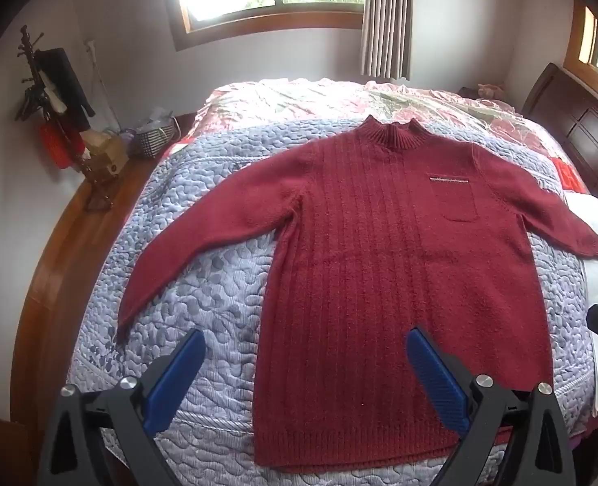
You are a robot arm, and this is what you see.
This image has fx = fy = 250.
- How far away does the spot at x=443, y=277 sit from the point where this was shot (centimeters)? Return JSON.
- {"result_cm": 31.0}
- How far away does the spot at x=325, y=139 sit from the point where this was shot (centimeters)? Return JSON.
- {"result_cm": 47.5}
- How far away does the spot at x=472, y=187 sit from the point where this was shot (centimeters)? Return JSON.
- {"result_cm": 38.8}
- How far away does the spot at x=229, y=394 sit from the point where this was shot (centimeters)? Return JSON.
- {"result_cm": 25.9}
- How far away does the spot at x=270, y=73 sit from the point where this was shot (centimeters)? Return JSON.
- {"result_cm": 152.2}
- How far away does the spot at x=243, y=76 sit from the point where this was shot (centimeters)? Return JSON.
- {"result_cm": 154.7}
